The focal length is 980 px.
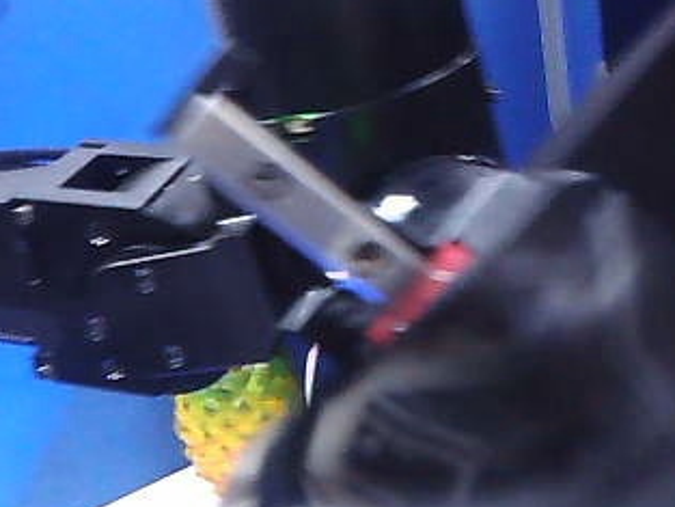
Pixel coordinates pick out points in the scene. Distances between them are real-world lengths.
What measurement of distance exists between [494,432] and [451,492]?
0.011m

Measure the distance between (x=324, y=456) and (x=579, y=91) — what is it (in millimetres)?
737

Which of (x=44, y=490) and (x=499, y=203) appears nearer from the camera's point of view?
(x=499, y=203)

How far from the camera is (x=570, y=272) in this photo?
0.148 metres

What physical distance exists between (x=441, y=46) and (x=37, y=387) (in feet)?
1.941

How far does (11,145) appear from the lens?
2.200 feet

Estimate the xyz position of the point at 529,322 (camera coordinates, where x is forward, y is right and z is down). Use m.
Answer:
(0.149, 0.028, 0.010)

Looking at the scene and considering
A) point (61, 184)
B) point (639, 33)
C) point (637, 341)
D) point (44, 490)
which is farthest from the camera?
point (44, 490)

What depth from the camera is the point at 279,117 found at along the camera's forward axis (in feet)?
0.754

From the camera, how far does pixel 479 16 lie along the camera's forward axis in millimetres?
814

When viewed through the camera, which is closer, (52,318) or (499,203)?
(499,203)

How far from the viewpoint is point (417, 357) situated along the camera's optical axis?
0.497ft

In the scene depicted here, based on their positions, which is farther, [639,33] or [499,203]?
[639,33]

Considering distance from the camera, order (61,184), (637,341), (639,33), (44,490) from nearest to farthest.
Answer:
(637,341) → (61,184) → (639,33) → (44,490)

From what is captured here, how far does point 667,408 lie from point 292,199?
0.059m

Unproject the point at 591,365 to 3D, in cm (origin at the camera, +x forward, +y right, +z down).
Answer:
(14.2, 3.5, 1.5)

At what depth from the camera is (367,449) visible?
152 millimetres

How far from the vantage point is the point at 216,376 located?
26.0cm

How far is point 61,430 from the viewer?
76.3 cm

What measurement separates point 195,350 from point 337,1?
3.84 inches

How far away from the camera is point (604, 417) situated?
0.139m

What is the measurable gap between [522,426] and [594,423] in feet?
0.035

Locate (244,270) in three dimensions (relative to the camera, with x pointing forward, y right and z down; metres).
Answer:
(0.242, -0.023, 0.004)
